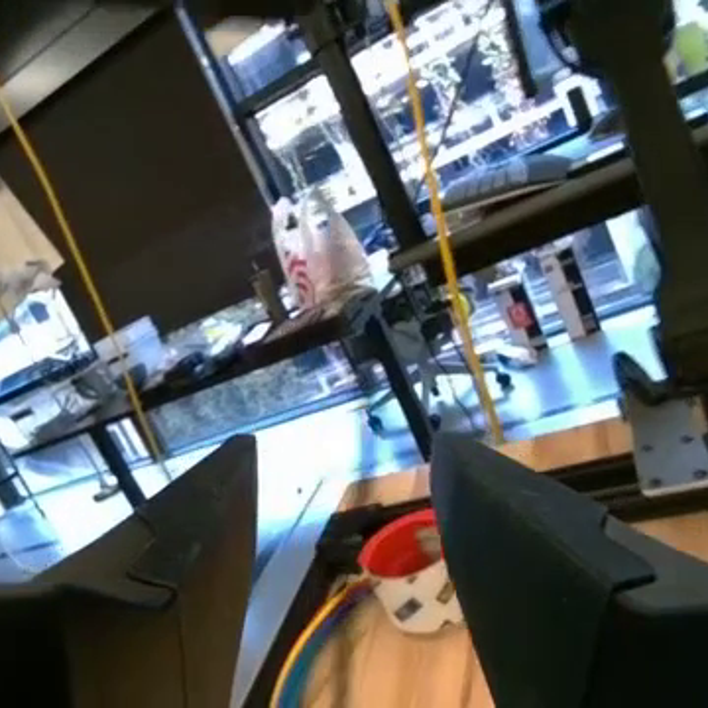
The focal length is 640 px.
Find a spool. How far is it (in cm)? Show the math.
Position in the image: (400, 557)
Edge pixels: (393, 522), (423, 632)
Apparent size = √((423 - 393)² + (632 - 522)²) = 114 px
Actual size ≈ 8.8 cm
Depth = focal length · actual size / apparent size = 640 · 8.8 / 114 = 49.4 cm
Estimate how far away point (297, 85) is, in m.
3.218
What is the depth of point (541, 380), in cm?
278.6
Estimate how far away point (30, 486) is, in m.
4.392
